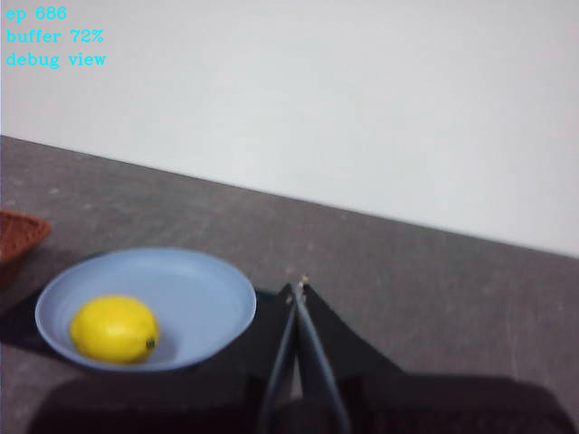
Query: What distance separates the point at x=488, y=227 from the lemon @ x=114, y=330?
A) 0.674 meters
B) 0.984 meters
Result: A)
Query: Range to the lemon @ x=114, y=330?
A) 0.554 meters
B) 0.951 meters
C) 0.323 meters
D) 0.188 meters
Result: C)
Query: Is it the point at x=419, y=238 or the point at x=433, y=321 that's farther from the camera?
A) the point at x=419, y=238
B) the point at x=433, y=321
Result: A)
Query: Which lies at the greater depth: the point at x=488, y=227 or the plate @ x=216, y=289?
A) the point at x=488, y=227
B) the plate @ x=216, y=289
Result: A)
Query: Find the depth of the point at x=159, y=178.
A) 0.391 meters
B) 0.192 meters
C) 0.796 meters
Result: C)
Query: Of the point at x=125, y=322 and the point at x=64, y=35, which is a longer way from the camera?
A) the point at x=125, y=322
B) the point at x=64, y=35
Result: B)
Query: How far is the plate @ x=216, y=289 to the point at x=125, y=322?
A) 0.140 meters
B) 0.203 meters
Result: A)
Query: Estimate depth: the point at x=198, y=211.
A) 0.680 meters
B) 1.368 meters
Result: A)
